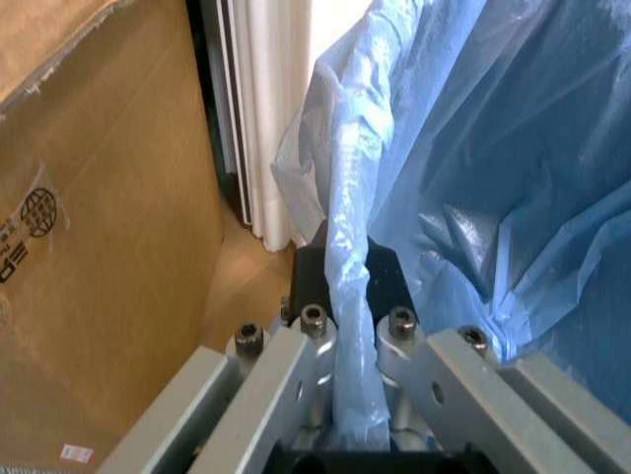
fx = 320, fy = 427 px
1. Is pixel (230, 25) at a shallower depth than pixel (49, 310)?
No
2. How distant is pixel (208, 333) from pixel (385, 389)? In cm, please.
~47.1 cm
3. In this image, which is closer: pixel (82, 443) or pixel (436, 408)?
Pixel (436, 408)
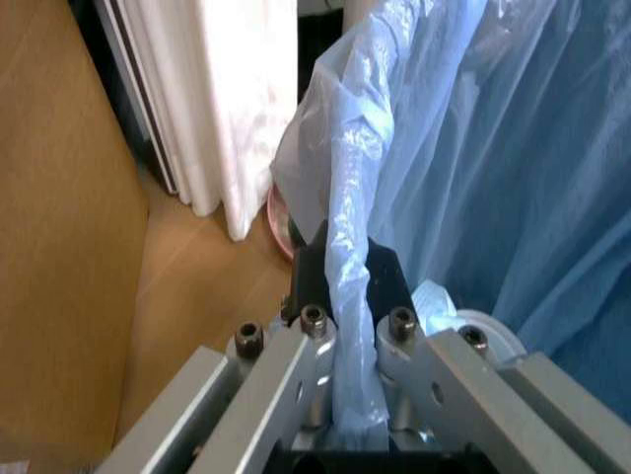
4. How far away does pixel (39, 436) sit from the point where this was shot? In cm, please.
~30.6 cm
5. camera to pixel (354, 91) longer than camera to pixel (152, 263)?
No
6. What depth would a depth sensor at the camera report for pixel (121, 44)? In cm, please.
~43.7 cm
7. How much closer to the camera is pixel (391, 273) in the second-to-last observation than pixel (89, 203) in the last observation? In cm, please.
27.8 cm
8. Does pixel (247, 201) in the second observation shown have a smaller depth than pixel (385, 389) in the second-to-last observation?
No
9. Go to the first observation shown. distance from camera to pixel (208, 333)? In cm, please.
~51.8 cm
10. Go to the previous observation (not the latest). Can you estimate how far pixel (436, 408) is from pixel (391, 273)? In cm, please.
~4.5 cm
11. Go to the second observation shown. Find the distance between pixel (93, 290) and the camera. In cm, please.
~40.1 cm
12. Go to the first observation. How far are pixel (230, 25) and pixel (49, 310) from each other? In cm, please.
~33.2 cm
